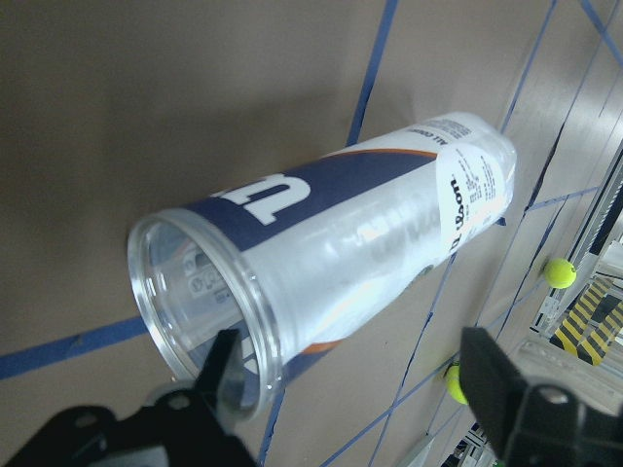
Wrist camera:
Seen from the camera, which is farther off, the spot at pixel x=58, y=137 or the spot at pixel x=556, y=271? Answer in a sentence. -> It's the spot at pixel x=556, y=271.
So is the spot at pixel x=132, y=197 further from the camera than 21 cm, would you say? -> no
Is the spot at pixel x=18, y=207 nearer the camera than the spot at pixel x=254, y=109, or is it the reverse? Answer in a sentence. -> The spot at pixel x=18, y=207 is closer to the camera.
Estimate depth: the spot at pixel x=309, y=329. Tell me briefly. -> Maybe 15.7 cm.
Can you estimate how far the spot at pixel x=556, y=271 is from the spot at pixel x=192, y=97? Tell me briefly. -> Somewhere around 87.4 cm.
